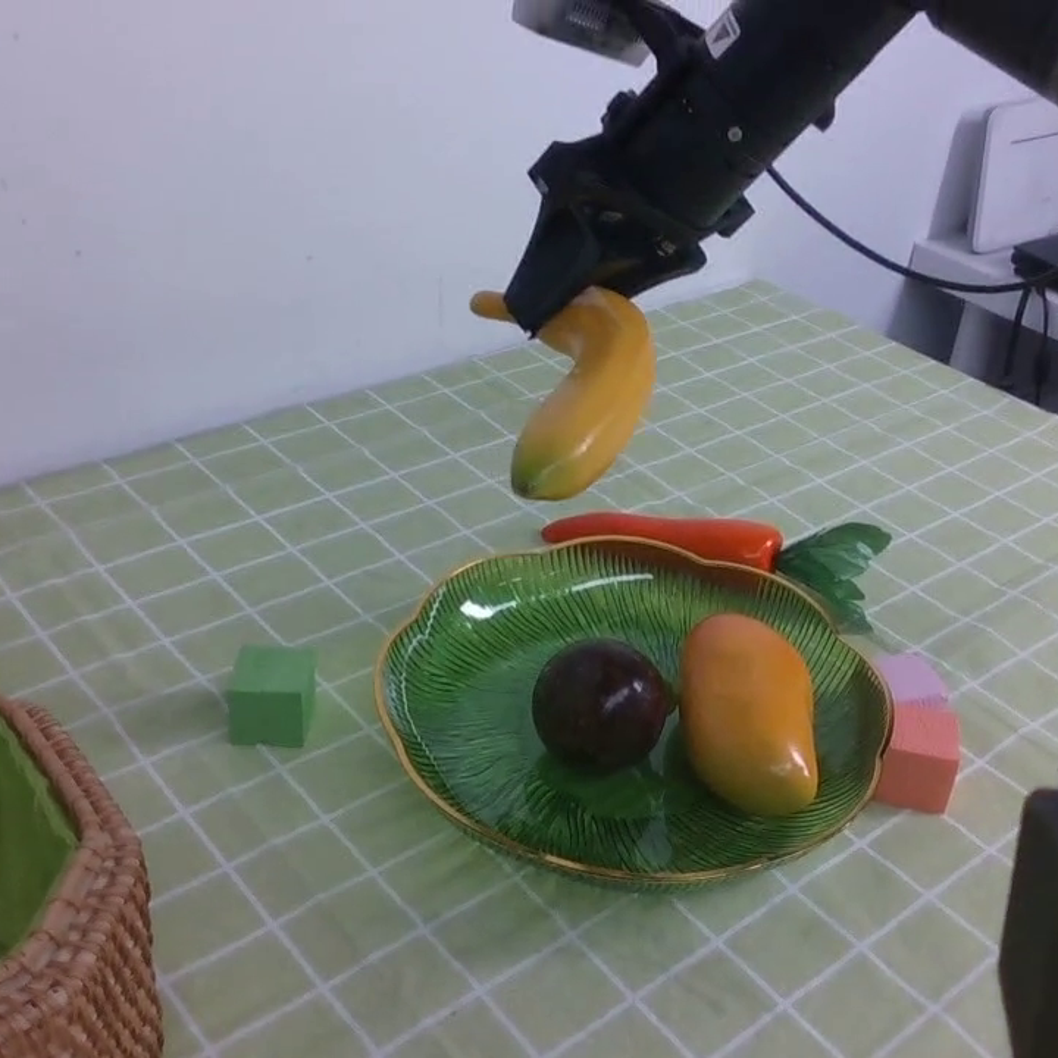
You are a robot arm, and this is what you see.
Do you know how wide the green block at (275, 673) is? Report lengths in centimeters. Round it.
approximately 4 cm
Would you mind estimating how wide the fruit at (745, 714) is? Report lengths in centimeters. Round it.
approximately 6 cm
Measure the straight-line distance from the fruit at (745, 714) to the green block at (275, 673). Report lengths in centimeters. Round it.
approximately 21 cm
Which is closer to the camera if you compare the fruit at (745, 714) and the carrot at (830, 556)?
the fruit
